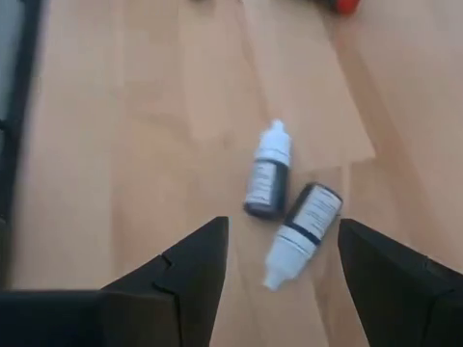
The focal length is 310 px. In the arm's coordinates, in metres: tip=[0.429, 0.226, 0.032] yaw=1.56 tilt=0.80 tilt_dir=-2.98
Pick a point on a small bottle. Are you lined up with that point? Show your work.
Small bottle: pixel (313, 212)
Where the gripper would land if lowered straight down: (296, 243)
Error right in the picture ≈ 0.009 m
Error up in the picture ≈ 0.013 m
Picture right, in the arm's axes = (cos(yaw), sin(yaw)) = (cos(1.56), sin(1.56)) = (0.011, 1.000)
Picture up, in the arm's axes = (-sin(yaw), cos(yaw)) = (-1.000, 0.011)
Move = error right · picture right + error up · picture up = 0.009 · (0.011, 1.000) + 0.013 · (-1.000, 0.011) = (-0.013, 0.009) m
New position = tip + move = (0.429, 0.226) + (-0.013, 0.009) = (0.416, 0.235) m
Distance to move = √((-0.013)² + 0.009²) = 0.016 m
Lined up (within 0.02 m)? 0.016 < 0.02, so yes
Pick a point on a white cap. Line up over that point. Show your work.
White cap: pixel (275, 144)
Where the gripper would land if lowered straight down: (296, 243)
Error right in the picture ≈ -0.009 m
Error up in the picture ≈ 0.051 m
Picture right, in the arm's axes = (cos(yaw), sin(yaw)) = (cos(1.56), sin(1.56)) = (0.011, 1.000)
Picture up, in the arm's axes = (-sin(yaw), cos(yaw)) = (-1.000, 0.011)
Move = error right · picture right + error up · picture up = -0.009 · (0.011, 1.000) + 0.051 · (-1.000, 0.011) = (-0.051, -0.008) m
New position = tip + move = (0.429, 0.226) + (-0.051, -0.008) = (0.378, 0.218) m
Distance to move = √((-0.051)² + (-0.008)²) = 0.052 m
Lined up before the move (within 0.02 m)? 0.052 ≥ 0.02, so no
